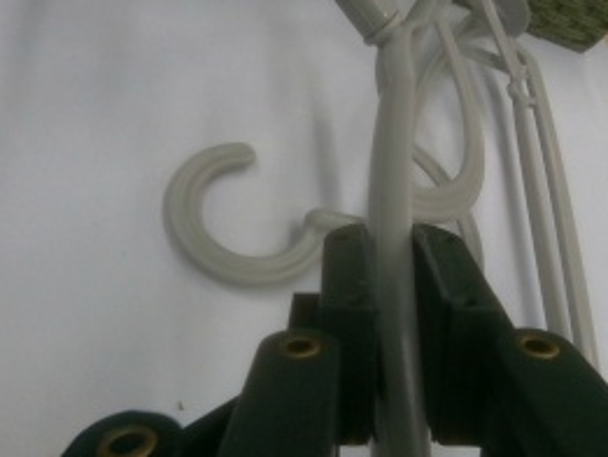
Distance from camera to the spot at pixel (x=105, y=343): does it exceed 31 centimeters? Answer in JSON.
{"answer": false}

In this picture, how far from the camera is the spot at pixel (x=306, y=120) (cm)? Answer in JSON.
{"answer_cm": 24.8}

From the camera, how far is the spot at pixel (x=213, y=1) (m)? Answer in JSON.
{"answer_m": 0.260}

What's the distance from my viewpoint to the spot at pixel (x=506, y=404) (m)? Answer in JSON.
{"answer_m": 0.064}

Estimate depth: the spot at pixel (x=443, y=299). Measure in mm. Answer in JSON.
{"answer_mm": 76}

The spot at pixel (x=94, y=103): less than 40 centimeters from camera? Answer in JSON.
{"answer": true}

